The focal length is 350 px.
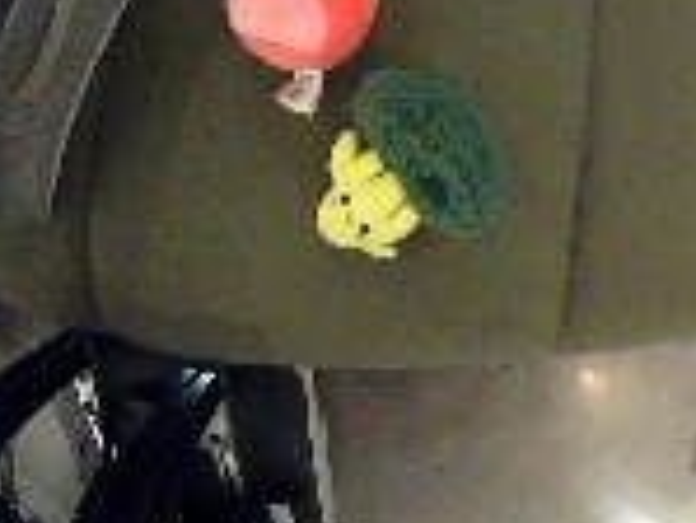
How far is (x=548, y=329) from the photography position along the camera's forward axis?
1.214 ft

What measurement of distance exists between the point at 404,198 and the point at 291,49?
14.2 cm

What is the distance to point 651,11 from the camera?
0.267m

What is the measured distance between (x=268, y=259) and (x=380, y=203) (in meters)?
0.136

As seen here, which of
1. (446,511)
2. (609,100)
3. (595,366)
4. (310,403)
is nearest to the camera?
(609,100)

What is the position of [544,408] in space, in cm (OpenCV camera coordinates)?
(51.7, 45.4, 87.9)

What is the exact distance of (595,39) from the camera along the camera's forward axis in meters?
0.290

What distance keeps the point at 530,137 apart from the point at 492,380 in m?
0.734

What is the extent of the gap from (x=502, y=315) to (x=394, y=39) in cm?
31.6

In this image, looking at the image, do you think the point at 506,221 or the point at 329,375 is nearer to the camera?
the point at 506,221

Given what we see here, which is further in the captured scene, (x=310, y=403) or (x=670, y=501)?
(x=670, y=501)

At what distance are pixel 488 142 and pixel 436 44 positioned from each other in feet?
0.498

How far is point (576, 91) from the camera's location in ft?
1.005

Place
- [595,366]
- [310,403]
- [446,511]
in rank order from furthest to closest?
[446,511] > [595,366] > [310,403]

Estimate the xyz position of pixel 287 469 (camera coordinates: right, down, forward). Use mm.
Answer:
(-120, 313, 537)

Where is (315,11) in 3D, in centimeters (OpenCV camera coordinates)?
(-3.9, -16.8, 22.1)

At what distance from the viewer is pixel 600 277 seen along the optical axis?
1.154 feet

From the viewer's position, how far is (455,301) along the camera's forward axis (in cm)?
36.4

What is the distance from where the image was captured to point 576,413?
2.883 ft

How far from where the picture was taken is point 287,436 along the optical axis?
0.528 meters

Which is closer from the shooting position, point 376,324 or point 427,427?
point 376,324

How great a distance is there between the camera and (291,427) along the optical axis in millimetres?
526

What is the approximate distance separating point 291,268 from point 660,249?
46.2cm
